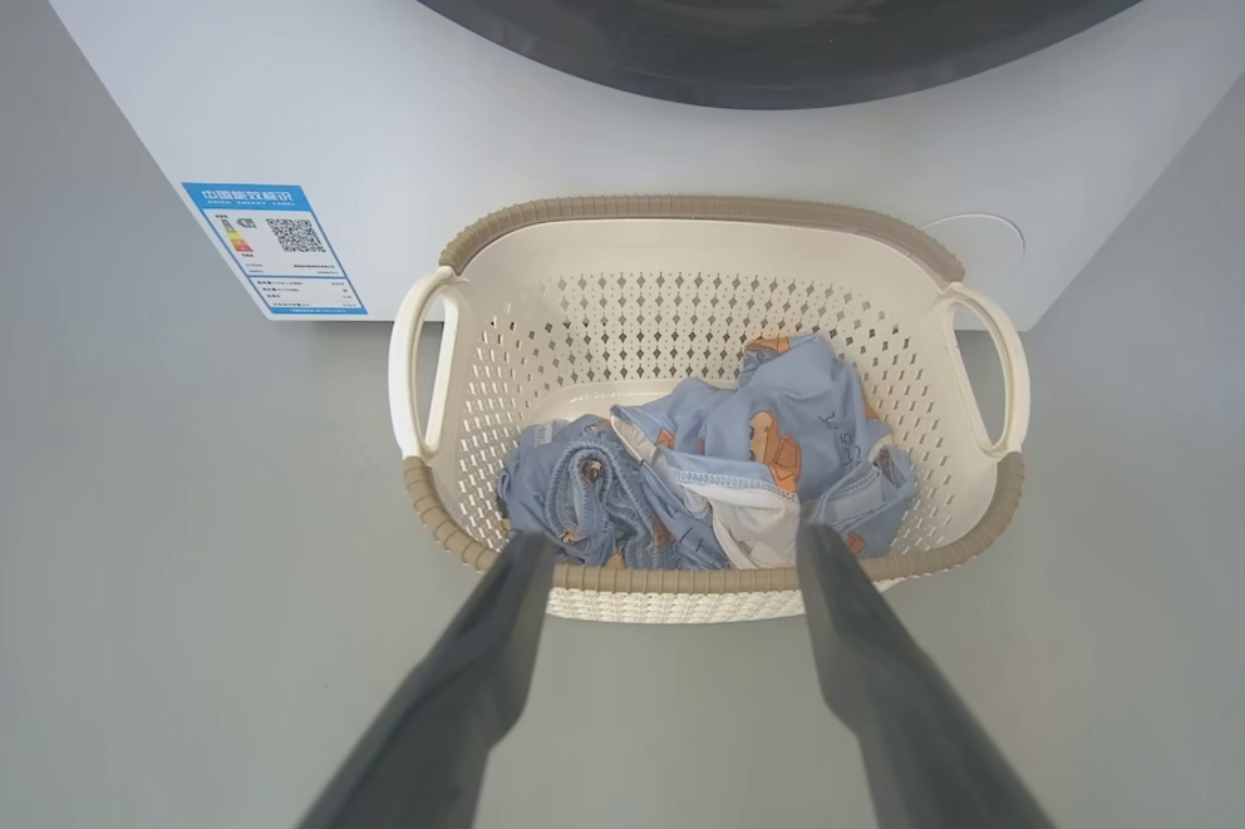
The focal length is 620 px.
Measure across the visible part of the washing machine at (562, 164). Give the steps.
Real size ≈ 54.9 cm
Edge pixels: (157, 164), (1166, 164)
Apparent size = 1166 - 157 = 1009 px
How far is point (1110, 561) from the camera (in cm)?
40.0
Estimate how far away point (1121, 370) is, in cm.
48.8
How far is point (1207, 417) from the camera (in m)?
0.470
